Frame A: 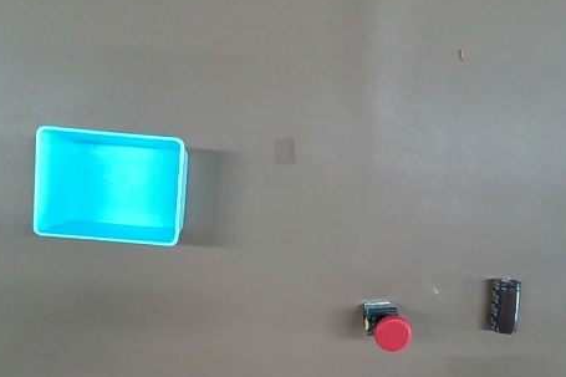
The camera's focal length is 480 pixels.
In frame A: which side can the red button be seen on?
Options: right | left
right
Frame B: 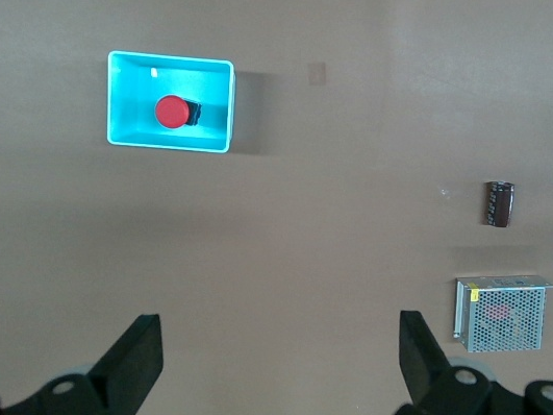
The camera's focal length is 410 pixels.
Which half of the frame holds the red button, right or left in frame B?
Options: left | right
left
